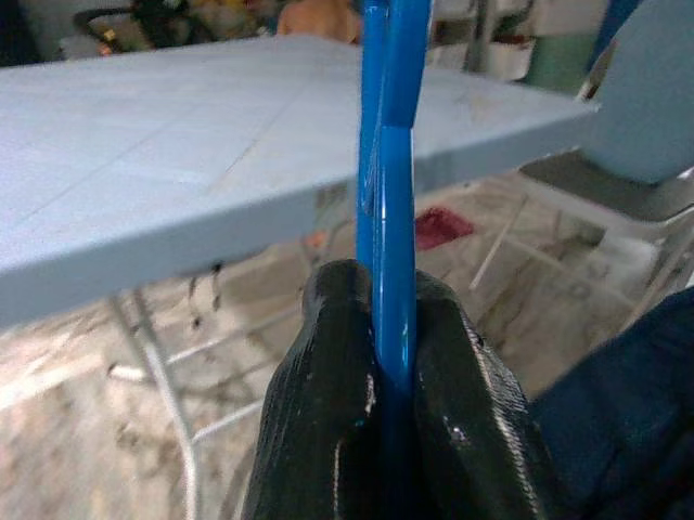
What depth does the camera see the point at (550, 195) at?
1047 mm
What depth does the camera see the point at (146, 234) at?
300 mm
What depth does the camera see the point at (64, 412) at?
1008 mm
What depth does the camera see the point at (312, 181) at?
359 mm
